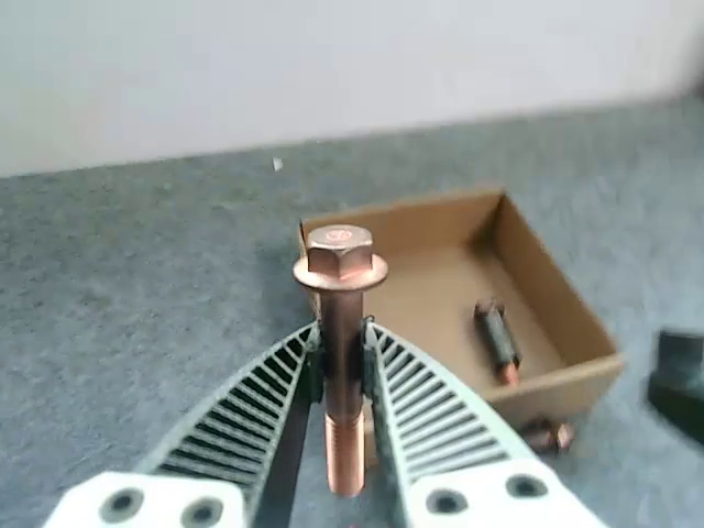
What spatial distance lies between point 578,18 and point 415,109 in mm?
169

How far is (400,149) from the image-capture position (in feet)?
1.588

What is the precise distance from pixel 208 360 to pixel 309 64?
0.885 ft

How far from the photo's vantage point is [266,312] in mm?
350

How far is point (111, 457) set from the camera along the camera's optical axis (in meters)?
0.279

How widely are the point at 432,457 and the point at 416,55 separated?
436 mm

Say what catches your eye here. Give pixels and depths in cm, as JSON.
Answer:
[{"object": "box floor", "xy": [429, 286], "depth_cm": 36.6}, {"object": "copper bolt", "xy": [342, 364], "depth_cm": 12.0}]

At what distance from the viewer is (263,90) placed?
1.459 ft

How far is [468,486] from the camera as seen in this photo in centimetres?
7.3

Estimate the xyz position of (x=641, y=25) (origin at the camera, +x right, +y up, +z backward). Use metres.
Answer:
(0.284, 0.233, -0.486)

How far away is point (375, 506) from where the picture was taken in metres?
0.264

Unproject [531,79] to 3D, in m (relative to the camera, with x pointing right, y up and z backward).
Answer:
(0.181, 0.185, -0.502)

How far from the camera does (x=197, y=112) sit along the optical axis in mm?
445

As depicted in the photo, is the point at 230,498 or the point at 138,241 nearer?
the point at 230,498

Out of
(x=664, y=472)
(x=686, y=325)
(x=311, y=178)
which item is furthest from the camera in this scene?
(x=311, y=178)

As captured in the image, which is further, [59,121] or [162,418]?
[59,121]

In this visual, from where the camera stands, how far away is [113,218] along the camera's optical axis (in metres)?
0.412

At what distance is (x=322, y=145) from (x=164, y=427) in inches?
11.72
